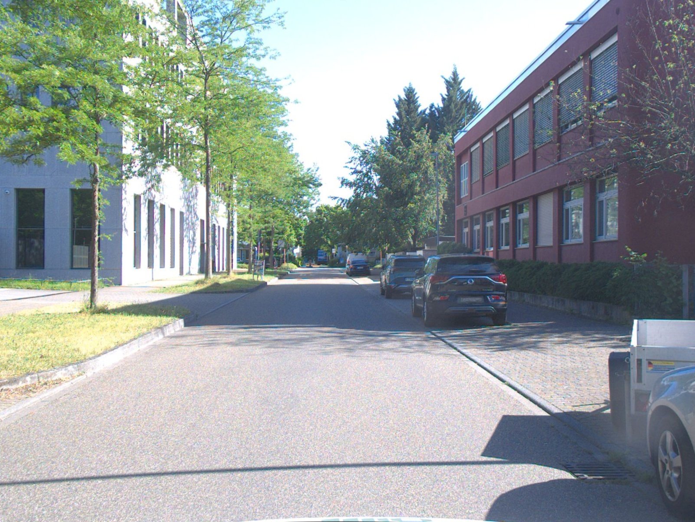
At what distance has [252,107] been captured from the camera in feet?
102

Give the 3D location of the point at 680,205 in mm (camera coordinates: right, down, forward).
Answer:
(8740, -1383, 18528)

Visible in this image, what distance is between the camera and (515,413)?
7.15 meters

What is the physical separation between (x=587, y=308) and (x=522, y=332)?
467 centimetres

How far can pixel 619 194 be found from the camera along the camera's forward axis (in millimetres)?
19570

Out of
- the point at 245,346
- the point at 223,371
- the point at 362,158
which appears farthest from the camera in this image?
the point at 362,158

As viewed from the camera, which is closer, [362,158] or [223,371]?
[223,371]

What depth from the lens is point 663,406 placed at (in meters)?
4.63

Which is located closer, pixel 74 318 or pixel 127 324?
pixel 127 324

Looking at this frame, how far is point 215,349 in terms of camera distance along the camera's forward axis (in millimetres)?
11922

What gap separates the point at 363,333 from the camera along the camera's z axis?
568 inches

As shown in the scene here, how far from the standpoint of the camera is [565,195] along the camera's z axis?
82.3 feet

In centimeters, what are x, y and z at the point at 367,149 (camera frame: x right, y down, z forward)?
(168, -889, 5882)

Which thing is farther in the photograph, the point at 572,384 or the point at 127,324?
the point at 127,324

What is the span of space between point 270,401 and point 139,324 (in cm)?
761

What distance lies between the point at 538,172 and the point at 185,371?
20.1 meters

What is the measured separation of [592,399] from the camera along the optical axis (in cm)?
779

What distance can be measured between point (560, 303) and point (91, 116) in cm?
1348

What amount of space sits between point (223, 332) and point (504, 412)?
875cm

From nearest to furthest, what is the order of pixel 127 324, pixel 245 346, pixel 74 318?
pixel 245 346
pixel 127 324
pixel 74 318

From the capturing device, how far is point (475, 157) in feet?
128

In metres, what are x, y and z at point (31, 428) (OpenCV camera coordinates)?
(-2.94, 1.49, 6.52)

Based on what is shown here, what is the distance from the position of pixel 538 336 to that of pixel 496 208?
21.1 metres
